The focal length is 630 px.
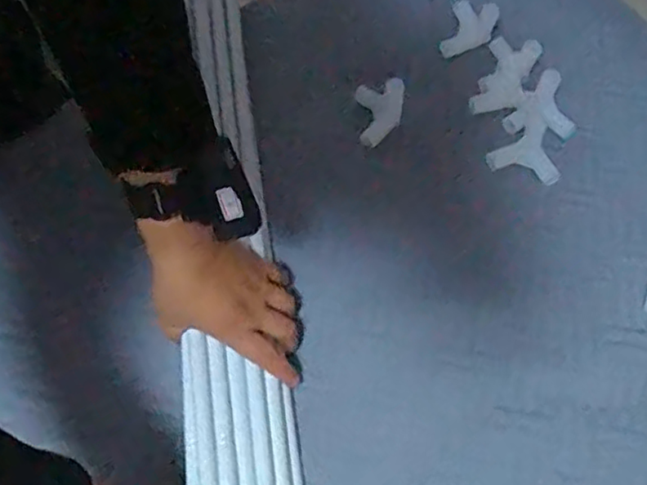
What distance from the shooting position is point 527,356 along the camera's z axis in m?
0.574

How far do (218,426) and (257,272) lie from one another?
0.424 feet

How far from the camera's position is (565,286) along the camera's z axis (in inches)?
23.32

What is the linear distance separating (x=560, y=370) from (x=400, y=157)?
0.266 metres

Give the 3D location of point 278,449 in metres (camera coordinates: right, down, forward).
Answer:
(-0.037, 0.171, 0.523)

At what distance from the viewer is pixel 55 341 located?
602 millimetres

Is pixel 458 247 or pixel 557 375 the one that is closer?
pixel 557 375

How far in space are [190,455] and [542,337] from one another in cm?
32.8

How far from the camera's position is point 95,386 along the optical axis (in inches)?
23.45

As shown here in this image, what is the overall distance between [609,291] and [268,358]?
323 millimetres

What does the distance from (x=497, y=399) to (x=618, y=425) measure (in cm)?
10.4

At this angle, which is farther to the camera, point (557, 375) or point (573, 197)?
point (573, 197)

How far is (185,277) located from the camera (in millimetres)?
503

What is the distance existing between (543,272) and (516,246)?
0.117ft

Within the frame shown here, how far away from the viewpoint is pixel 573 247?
60.3 cm

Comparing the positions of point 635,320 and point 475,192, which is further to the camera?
point 475,192

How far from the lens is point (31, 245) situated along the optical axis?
631 millimetres

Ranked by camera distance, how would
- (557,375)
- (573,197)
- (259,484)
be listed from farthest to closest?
(573,197) > (557,375) > (259,484)

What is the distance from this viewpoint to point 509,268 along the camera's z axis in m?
0.608

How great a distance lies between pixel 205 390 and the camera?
1.715ft

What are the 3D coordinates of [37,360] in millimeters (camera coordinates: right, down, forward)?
(-262, 108, 589)

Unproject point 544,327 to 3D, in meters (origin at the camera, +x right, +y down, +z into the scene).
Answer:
(0.207, 0.079, 0.583)

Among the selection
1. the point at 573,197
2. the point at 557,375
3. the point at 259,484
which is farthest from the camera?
the point at 573,197
